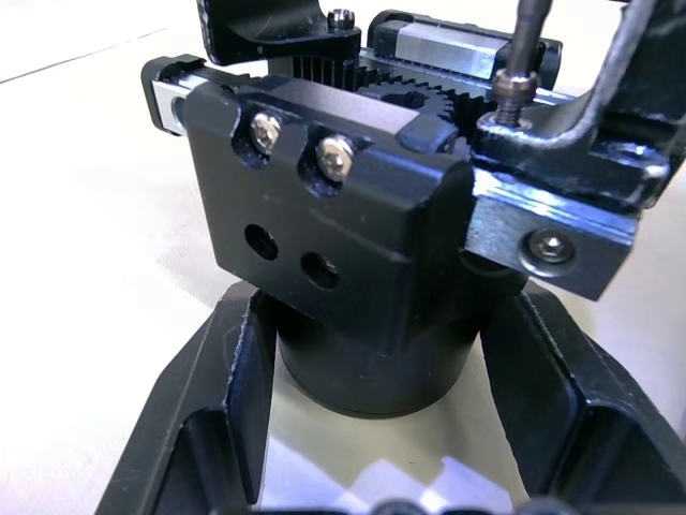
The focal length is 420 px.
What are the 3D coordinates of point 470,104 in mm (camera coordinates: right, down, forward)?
(20, -23, 64)

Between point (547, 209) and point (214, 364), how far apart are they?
0.163 feet

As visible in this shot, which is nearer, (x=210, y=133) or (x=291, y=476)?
(x=210, y=133)

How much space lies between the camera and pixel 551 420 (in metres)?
0.060

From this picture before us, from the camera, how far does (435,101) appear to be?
0.063m

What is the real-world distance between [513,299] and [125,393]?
0.082 metres

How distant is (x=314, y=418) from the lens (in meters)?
0.087

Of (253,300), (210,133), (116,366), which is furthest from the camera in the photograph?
(116,366)

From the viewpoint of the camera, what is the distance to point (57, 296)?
106mm

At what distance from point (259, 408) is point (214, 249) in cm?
2.7

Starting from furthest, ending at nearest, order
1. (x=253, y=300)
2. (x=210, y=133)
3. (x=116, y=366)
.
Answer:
(x=116, y=366) > (x=253, y=300) > (x=210, y=133)

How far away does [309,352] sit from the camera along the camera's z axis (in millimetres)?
74

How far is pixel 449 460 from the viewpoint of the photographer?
0.083 meters

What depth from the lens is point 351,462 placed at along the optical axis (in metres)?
0.082

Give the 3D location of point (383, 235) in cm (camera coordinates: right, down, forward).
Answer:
(0.4, -0.2, 4.6)

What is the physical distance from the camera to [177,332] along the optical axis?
100 mm

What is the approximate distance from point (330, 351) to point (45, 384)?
2.71 inches

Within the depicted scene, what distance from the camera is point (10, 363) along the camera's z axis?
3.72 inches

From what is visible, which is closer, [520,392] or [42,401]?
[520,392]

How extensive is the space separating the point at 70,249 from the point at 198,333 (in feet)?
0.248

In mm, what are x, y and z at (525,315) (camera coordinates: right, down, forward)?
(30, 10, 68)

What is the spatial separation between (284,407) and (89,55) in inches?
9.53
